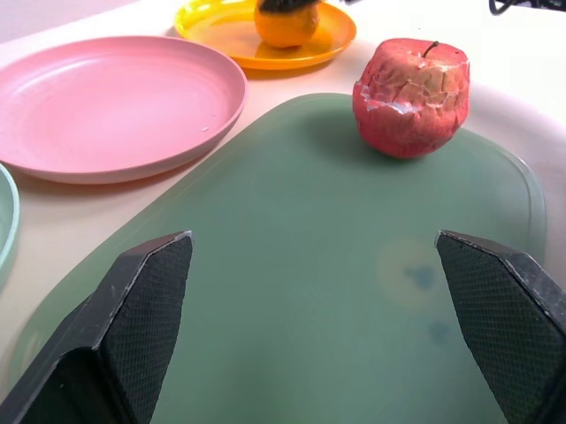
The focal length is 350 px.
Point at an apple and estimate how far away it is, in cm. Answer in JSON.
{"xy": [410, 95], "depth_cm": 21.2}
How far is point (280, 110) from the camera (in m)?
0.294
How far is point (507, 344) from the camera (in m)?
0.070
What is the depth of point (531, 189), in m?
0.238
